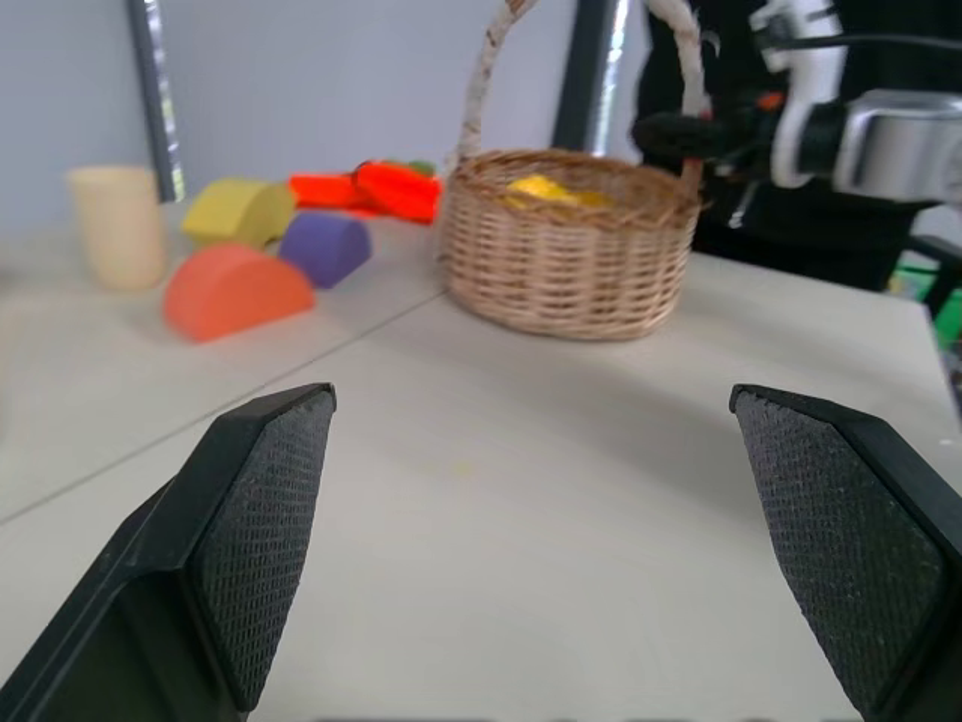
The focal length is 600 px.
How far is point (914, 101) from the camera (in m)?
0.327
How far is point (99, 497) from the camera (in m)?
0.271
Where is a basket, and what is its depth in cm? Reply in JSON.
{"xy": [538, 266], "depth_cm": 43.0}
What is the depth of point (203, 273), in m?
0.416
